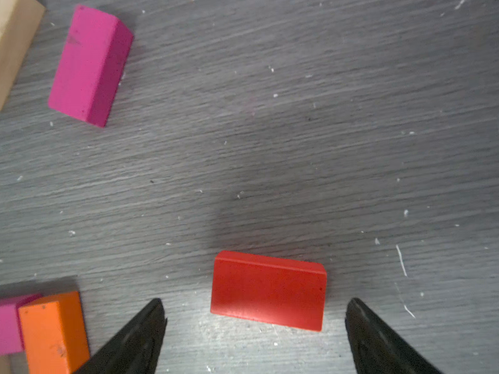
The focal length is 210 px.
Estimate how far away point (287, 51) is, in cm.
12.3
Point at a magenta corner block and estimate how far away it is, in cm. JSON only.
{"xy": [100, 38], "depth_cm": 12.0}
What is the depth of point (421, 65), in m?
0.12
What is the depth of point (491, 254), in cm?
11.1
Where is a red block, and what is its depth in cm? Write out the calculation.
Location: (271, 290)
Edges: (212, 282), (324, 298)
Size in pixels = √((324 − 212)² + (298 − 282)²) = 113 px
Real size ≈ 5.9 cm
Depth = focal length × real size / size in pixels = 210 × 5.9 / 113 = 11.0 cm
